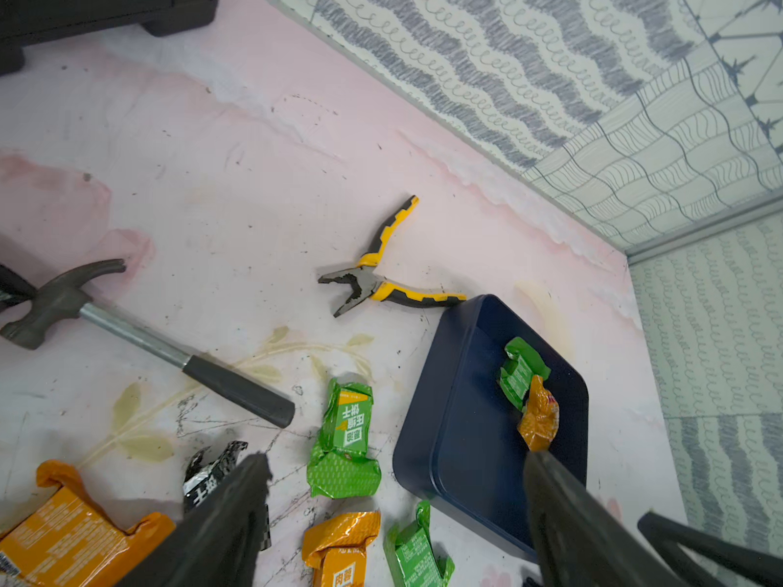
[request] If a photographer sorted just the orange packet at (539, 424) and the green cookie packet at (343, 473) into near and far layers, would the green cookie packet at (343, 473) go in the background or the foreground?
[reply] the foreground
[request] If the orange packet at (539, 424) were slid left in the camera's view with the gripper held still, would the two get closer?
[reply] yes
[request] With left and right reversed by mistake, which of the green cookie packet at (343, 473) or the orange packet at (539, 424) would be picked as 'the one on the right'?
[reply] the green cookie packet
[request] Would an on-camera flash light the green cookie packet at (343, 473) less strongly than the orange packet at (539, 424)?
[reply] no
